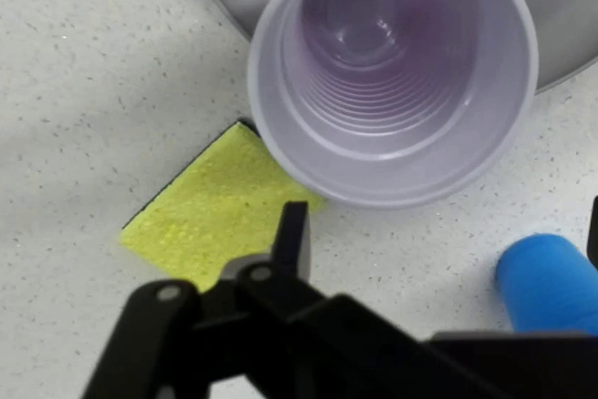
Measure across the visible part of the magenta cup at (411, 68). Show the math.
True size ≈ 9.0 cm
Edges: (248, 68), (537, 68)
Size in pixels = 537 − 248 = 289 px
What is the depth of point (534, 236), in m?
0.352
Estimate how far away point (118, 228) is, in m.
0.331
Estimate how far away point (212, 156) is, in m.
0.292
